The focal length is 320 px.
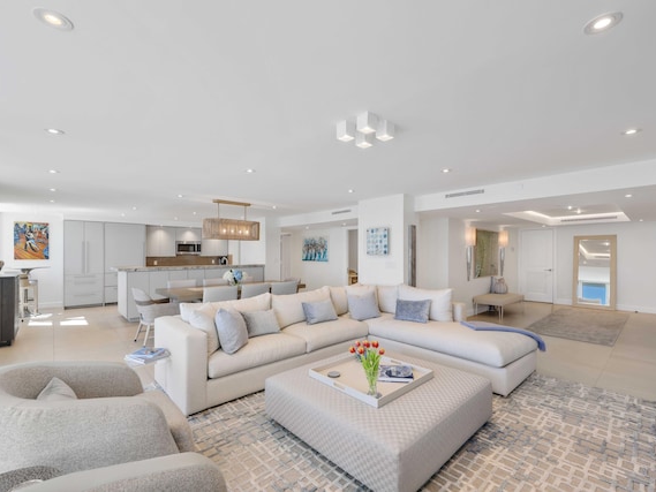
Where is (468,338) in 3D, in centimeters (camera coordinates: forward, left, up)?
(345, -151, -99)

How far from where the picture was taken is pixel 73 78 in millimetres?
1914

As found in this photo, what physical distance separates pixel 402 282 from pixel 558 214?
4935 mm

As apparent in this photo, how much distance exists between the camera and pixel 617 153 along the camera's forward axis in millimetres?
3271

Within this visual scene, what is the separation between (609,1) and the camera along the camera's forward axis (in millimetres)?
1309

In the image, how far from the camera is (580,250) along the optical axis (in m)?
8.33

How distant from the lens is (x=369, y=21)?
1438 mm

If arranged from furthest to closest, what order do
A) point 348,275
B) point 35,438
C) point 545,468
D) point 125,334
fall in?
point 348,275 → point 125,334 → point 545,468 → point 35,438

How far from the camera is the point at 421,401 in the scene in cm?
223

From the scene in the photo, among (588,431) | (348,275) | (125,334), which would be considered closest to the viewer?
(588,431)

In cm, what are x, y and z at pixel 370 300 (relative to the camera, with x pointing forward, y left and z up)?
(469, -62, -79)

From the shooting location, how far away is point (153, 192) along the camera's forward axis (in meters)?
5.47

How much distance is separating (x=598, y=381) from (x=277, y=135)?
4171 mm

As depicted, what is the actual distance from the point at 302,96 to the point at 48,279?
361 inches

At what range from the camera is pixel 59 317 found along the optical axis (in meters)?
6.83

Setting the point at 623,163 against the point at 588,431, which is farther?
the point at 623,163

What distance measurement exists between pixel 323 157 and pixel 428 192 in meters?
2.62

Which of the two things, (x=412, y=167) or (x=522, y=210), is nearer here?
(x=412, y=167)

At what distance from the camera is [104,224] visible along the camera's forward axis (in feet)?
28.4

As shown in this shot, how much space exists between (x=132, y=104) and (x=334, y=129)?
4.88 ft

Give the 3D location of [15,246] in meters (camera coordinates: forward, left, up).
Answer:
(7.80, 7.51, 0.00)

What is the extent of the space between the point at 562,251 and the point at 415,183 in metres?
6.41

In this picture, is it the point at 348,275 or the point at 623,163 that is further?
the point at 348,275
